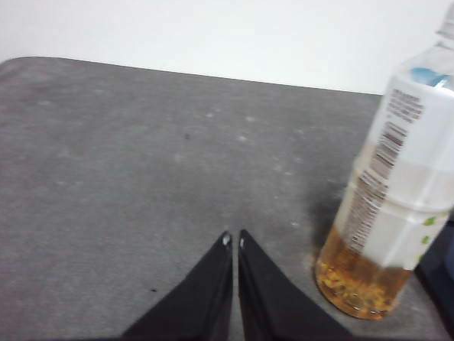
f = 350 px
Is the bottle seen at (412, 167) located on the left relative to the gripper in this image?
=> nope
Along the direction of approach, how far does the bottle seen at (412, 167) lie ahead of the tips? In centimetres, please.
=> 8.0 cm
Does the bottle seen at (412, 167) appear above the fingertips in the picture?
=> yep
